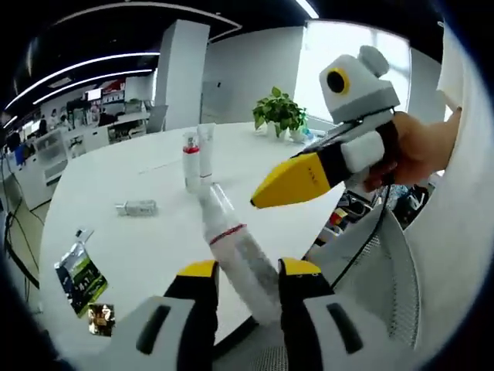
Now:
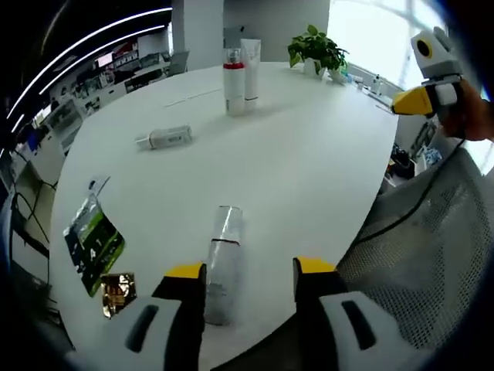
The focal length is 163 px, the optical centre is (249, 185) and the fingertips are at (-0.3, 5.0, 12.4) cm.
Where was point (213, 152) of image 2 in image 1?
[172, 224]
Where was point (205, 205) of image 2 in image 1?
[164, 264]
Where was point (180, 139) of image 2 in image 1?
[148, 211]
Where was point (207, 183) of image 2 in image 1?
[166, 249]
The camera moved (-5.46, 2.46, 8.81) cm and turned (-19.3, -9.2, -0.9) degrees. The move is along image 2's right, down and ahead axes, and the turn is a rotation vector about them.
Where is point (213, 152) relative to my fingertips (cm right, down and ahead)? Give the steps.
Match in image 1: (172, 224)
Lens distortion: too large to triangulate
Depth ≈ 27.2 cm
Right of the camera ≈ -6.2 cm
Down from the camera ≈ -5.7 cm
Offset = (right, down, depth) − fingertips = (-6.2, -5.7, 27.2) − (-0.3, 5.0, 12.4) = (-5.9, -10.7, 14.8) cm
Between the fingers? no
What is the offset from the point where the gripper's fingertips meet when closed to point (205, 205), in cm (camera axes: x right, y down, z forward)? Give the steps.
Match in image 1: (164, 264)
Lens distortion: too large to triangulate
Depth ≈ 20.4 cm
Right of the camera ≈ -5.7 cm
Down from the camera ≈ 2.5 cm
Offset = (right, down, depth) − fingertips = (-5.7, 2.5, 20.4) − (-0.3, 5.0, 12.4) = (-5.4, -2.5, 8.0) cm
Between the fingers? no
